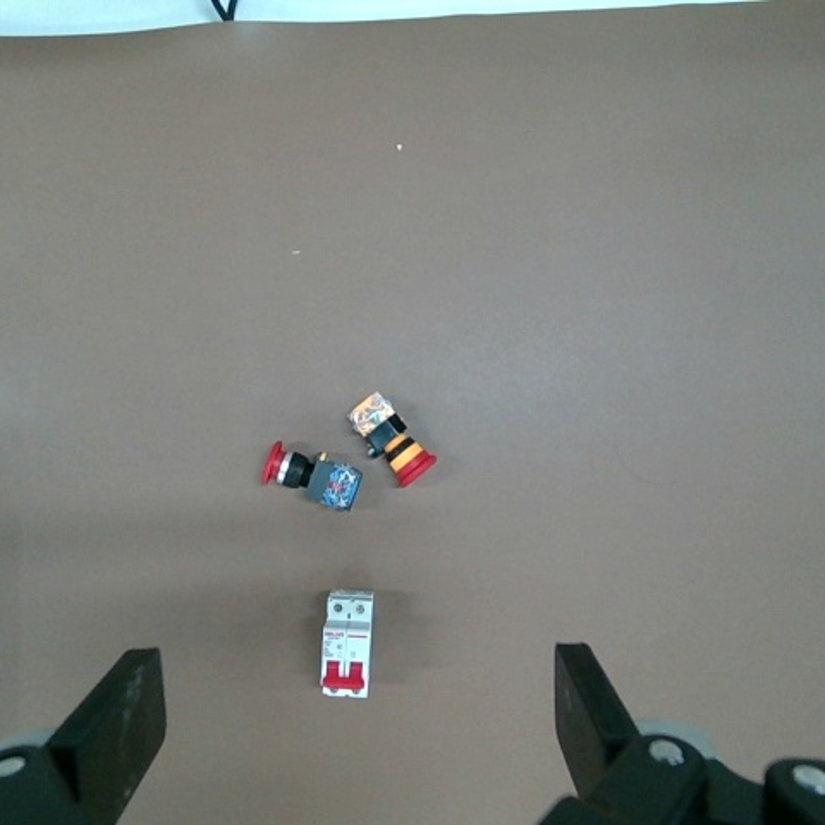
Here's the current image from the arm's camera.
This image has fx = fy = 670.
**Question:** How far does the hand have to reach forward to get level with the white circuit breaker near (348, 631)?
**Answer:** Approximately 326 mm.

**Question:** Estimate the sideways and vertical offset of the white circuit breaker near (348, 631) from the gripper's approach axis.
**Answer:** It's 27 mm left and 143 mm down in the gripper's frame.

